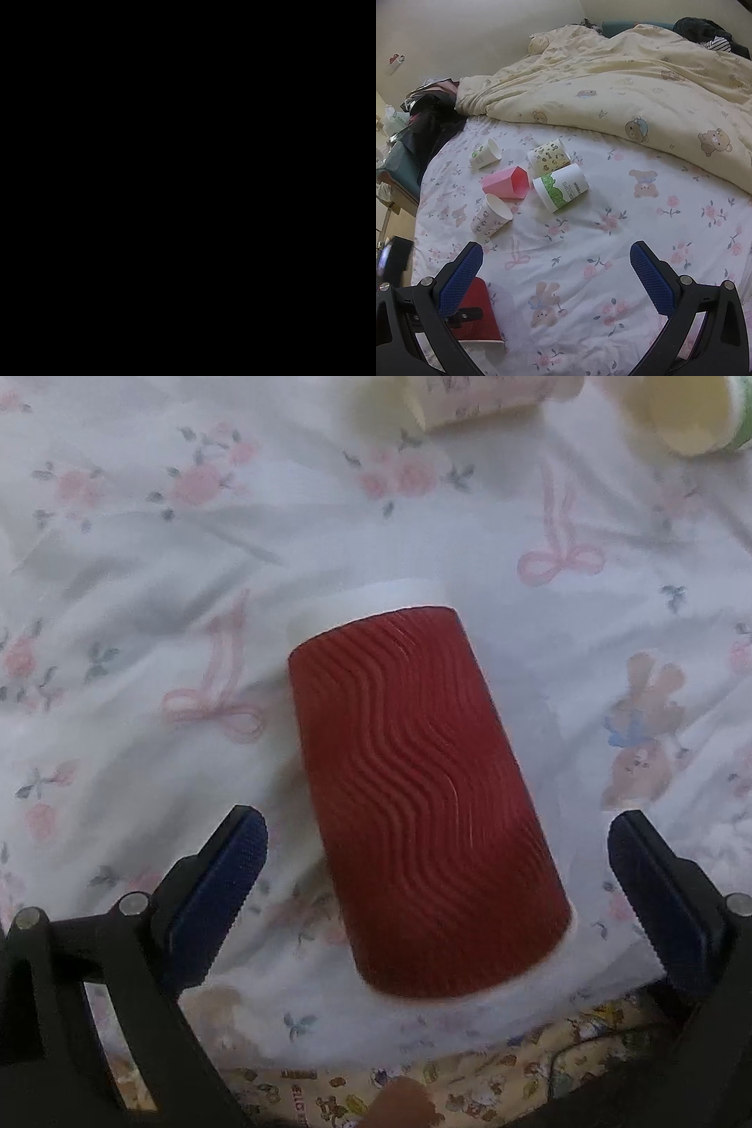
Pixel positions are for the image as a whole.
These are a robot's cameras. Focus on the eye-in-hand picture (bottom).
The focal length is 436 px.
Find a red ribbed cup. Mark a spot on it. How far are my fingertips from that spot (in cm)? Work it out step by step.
Where the fingertips would meet: pixel (435, 804), depth ≈ 13.1 cm
Red ribbed cup: pixel (420, 790), depth ≈ 12.2 cm
Forward = object depth - fingertip depth = 12.2 - 13.1 = -0.9 cm
Right of the fingertips ≈ -0.4 cm
Down from the fingertips ≈ -0.7 cm
Distance = √(forward² + right² + down²) = √((-0.9)² + (-0.4)² + (-0.7)²) = 1.2 cm
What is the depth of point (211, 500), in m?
0.16
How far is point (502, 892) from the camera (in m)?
0.12
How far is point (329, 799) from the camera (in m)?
0.13
